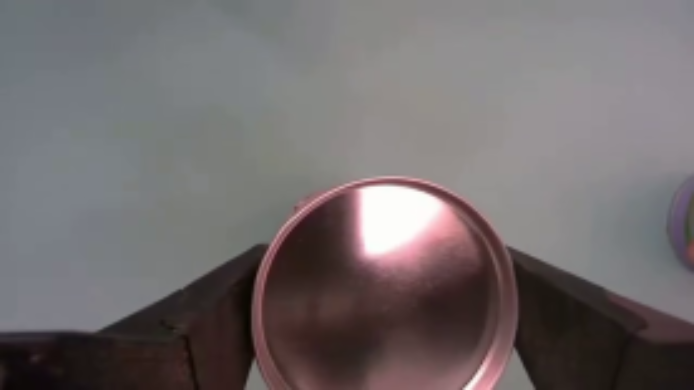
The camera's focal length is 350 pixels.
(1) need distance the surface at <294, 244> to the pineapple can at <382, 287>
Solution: 23 millimetres
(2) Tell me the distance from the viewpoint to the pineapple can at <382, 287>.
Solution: 84 millimetres
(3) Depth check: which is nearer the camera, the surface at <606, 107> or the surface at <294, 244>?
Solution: The surface at <294, 244>
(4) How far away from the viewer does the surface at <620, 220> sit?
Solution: 207 millimetres
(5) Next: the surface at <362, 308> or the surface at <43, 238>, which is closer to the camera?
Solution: The surface at <362, 308>
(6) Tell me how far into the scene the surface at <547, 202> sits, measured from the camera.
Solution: 198 millimetres
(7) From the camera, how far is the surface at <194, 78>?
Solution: 164 millimetres
